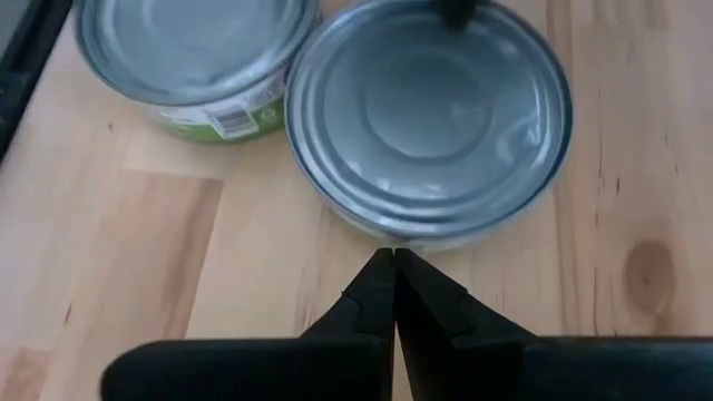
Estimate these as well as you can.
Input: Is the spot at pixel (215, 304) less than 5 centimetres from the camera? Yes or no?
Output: No.
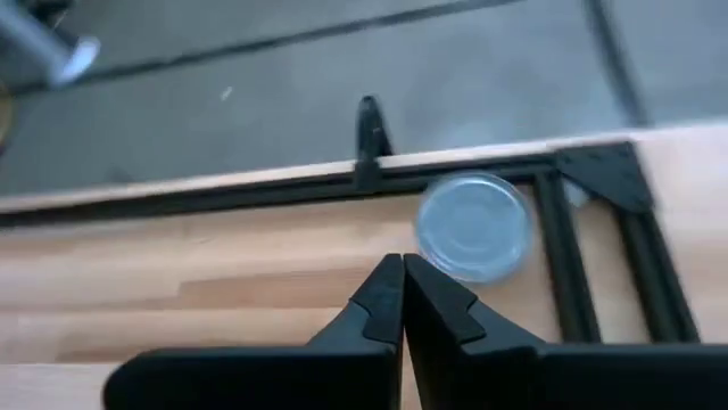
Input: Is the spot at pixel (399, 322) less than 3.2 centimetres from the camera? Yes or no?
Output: No.
